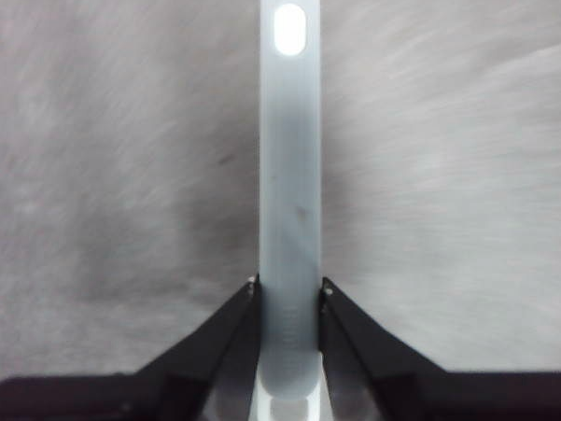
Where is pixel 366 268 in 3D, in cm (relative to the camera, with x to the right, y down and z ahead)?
(4.7, 3.2, 23.0)

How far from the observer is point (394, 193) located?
0.243m

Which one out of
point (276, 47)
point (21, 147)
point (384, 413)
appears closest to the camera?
point (384, 413)

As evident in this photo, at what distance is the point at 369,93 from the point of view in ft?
0.845

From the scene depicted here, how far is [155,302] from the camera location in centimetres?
21.4

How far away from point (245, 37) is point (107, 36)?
8.0 cm

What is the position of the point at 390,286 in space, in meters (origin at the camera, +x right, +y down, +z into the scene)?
(0.060, 0.041, 0.229)

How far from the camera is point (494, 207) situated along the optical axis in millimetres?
247

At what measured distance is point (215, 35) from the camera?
0.256 meters

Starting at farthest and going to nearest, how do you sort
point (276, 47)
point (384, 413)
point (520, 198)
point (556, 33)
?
point (556, 33)
point (520, 198)
point (276, 47)
point (384, 413)

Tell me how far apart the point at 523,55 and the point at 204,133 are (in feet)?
0.700

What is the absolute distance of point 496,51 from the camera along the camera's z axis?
0.901 ft

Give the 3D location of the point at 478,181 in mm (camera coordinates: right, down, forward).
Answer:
(118, -17, 250)

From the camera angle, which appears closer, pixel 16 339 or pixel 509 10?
pixel 16 339

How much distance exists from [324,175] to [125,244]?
11.3 cm

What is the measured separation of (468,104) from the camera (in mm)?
263

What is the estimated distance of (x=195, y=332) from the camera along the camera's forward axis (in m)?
0.096

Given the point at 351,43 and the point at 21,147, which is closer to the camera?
the point at 21,147

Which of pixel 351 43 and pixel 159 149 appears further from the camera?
pixel 351 43

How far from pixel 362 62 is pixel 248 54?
0.071m

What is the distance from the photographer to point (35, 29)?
0.802 ft

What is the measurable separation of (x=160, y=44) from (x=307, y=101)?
17.1 cm

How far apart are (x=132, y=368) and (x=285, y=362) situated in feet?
0.389
